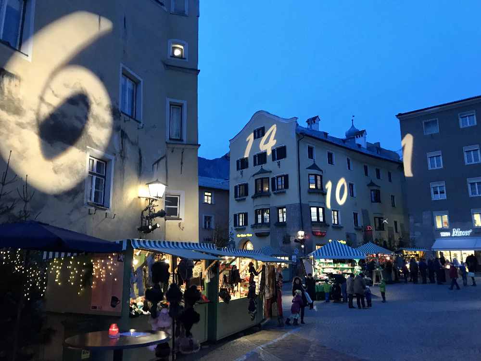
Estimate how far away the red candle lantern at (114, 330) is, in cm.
655.9
